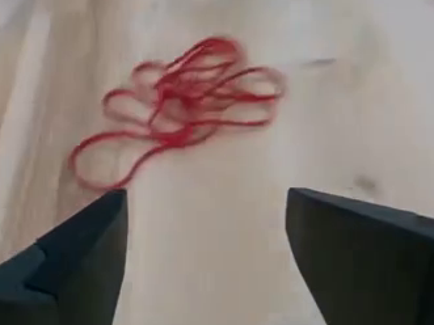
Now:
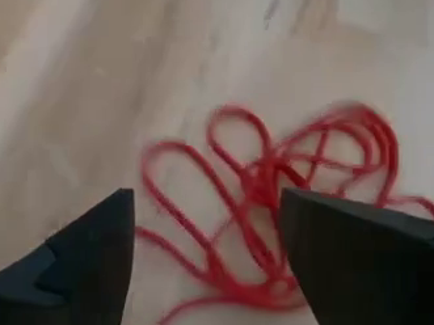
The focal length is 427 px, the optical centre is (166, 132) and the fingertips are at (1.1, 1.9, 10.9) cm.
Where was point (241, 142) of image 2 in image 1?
[152, 76]
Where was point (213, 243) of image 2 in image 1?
[150, 124]
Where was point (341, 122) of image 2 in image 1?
[204, 48]
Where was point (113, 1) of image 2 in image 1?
[61, 38]
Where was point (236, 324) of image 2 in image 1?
[173, 154]
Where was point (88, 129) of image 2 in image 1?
[68, 103]
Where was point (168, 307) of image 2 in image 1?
[136, 158]
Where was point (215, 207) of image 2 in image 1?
[146, 109]
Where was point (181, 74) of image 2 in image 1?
[110, 60]
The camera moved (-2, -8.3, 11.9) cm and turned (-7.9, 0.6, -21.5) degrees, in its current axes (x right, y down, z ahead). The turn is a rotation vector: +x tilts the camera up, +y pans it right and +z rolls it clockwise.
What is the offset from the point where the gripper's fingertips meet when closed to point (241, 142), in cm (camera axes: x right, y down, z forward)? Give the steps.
Same point in image 1: (152, 76)
Lens distortion: small
With the camera's turn undone = (152, 76) rotated by (7.9, -0.6, 21.5) degrees = (180, 14)
Shift in y = 14 - 142 = -128 px
Pixels from centre = 14 - 132 = -118 px
Depth = (focal length × move down - pixels from centre × move ahead) / shift = (427 × (-8.3) - (-118) × 11.9) / (-128) = (-3544.1 - (-1404.2)) / (-128) = -2139.9 / (-128) = 16.7 cm
Right of the camera = (x - centre x) × depth / focal length = (241 - 166) × 16.7 / 427 = 2.9 cm
Down from the camera = (y - centre y) × depth / focal length = (142 - 132) × 16.7 / 427 = 0.4 cm
From the fingertips = (right, down, depth) - fingertips = (2.9, 0.4, 16.7) - (1.1, 1.9, 10.9) = (1.8, -1.5, 5.8) cm
Between the fingers? no
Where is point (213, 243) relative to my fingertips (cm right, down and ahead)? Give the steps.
Same point in image 1: (150, 124)
Lens distortion: small
With the camera's turn undone = (150, 124) rotated by (7.9, -0.6, 21.5) degrees = (161, 60)
Shift in y = 60 - 243 = -183 px
Pixels from centre = 60 - 132 = -72 px
Depth = (focal length × move down - pixels from centre × move ahead) / shift = (427 × (-8.3) - (-72) × 11.9) / (-183) = (-3544.1 - (-856.8)) / (-183) = -2687.3 / (-183) = 14.7 cm
Right of the camera = (x - centre x) × depth / focal length = (213 - 166) × 14.7 / 427 = 1.6 cm
Down from the camera = (y - centre y) × depth / focal length = (243 - 132) × 14.7 / 427 = 3.8 cm
From the fingertips = (right, down, depth) - fingertips = (1.6, 3.8, 14.7) - (1.1, 1.9, 10.9) = (0.5, 1.9, 3.8) cm
Between the fingers? no
